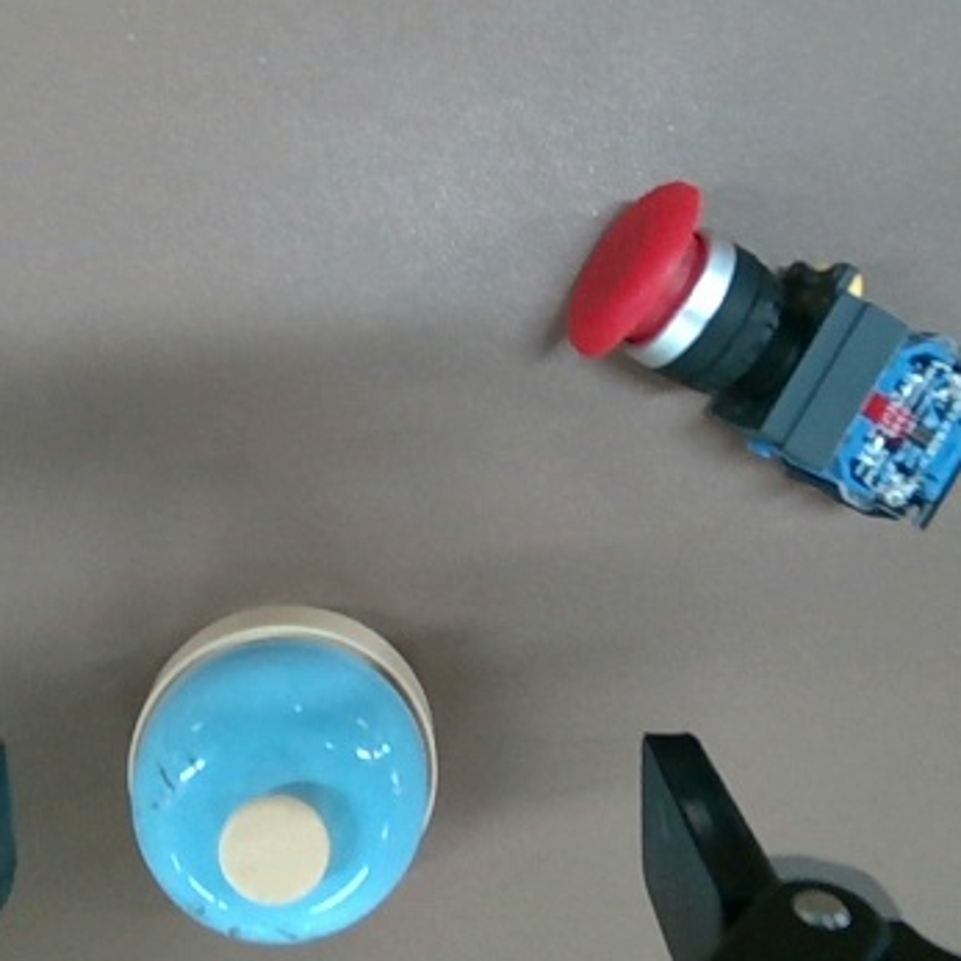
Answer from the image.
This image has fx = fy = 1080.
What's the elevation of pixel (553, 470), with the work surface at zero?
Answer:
0.0 cm
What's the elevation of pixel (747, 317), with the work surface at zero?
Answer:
3.0 cm
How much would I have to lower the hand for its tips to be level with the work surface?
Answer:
6.3 cm
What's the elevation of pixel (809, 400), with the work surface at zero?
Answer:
2.9 cm
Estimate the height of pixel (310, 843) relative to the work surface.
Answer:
4.0 cm
